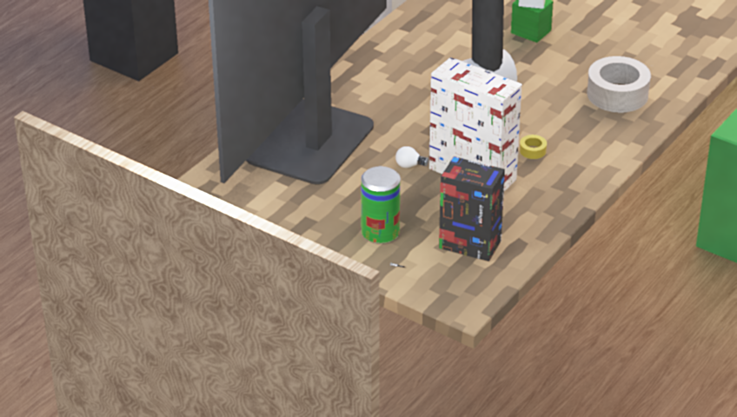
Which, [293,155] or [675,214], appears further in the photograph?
[675,214]

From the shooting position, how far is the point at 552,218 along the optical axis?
326.5 centimetres

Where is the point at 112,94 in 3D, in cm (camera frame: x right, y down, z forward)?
(-69.8, -31.2, 512.4)

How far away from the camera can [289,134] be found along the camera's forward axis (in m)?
3.45

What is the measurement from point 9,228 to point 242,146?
1651 mm

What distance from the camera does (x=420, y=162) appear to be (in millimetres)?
3361

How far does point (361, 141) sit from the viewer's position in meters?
3.44

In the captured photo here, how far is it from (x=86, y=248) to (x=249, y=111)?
375 mm

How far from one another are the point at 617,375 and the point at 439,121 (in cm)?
117.1

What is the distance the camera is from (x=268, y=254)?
273.0cm

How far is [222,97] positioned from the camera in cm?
305.4

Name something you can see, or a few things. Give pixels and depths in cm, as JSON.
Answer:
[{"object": "can", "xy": [380, 204], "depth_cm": 315.5}]

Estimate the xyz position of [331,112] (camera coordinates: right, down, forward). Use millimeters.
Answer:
(-67, -174, 3413)

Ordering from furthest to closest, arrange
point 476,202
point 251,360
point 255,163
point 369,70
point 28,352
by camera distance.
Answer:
point 28,352, point 369,70, point 255,163, point 476,202, point 251,360

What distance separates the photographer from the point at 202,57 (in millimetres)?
5263

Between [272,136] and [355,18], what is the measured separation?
0.27 metres

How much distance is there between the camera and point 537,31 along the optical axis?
12.075ft

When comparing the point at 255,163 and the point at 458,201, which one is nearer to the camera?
the point at 458,201
